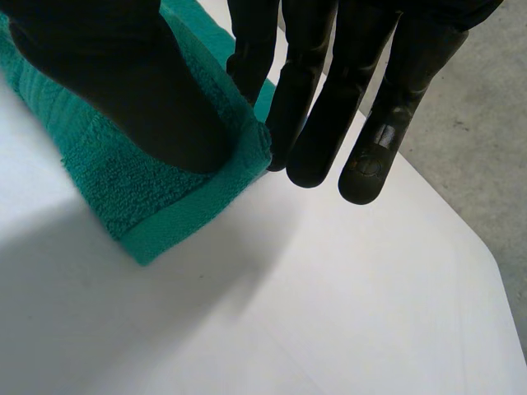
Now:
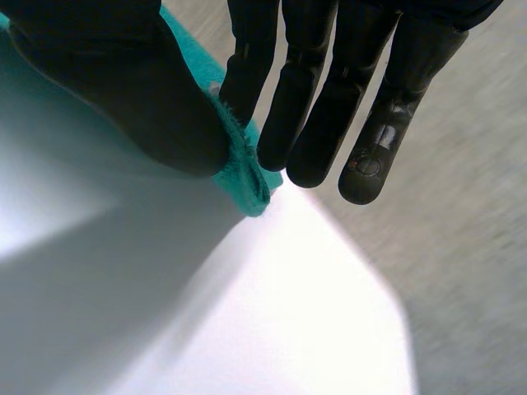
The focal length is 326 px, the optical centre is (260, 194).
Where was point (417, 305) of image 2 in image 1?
[510, 252]
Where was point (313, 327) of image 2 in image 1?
[419, 255]
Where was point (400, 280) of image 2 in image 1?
[492, 227]
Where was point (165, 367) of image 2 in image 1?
[319, 262]
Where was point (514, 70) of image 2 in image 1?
out of view
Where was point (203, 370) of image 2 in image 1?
[345, 269]
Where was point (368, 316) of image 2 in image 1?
[463, 255]
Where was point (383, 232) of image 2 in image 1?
[473, 179]
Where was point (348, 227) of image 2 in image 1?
[435, 177]
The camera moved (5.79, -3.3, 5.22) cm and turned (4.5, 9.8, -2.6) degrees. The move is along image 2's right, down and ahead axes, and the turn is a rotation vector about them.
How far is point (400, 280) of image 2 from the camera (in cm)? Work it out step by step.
In image 1: (492, 227)
Lens distortion: small
Without the rotation = (492, 227) rotated by (-4.5, -9.8, 2.6) degrees = (416, 257)
Parallax in y = 257 - 280 = -23 px
Pixels from centre = 257 - 194 = 63 px
Depth = (focal length × move down - pixels from centre × move ahead) / parallax = (326 × (-3.3) - 63 × 5.22) / (-23) = (-1075.8 - 328.86) / (-23) = -1404.66 / (-23) = 61.1 cm
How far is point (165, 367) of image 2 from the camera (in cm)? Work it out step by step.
In image 1: (319, 262)
Lens distortion: small
Without the rotation = (319, 262) rotated by (-4.5, -9.8, 2.6) degrees = (259, 289)
Parallax in x = 259 - 165 = 94 px
Pixels from centre = 259 - 260 = -1 px
Depth = (focal length × move right - pixels from centre × move ahead) / parallax = (326 × 5.79 - (-1) × 5.22) / 94 = (1887.54 - (-5.22)) / 94 = 1892.76 / 94 = 20.1 cm
